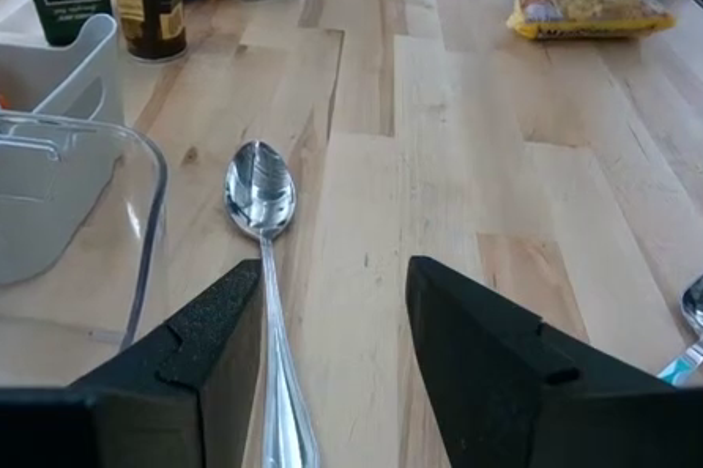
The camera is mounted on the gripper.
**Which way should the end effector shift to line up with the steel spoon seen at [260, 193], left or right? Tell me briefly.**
Left!

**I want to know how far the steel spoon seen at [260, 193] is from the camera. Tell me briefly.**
Estimated at 27.3 cm.

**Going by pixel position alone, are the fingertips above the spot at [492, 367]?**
Yes.

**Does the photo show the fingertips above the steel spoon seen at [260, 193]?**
No.

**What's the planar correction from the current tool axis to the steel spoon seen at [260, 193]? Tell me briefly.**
You'd move 2.6 cm to the left and 4.0 cm down.

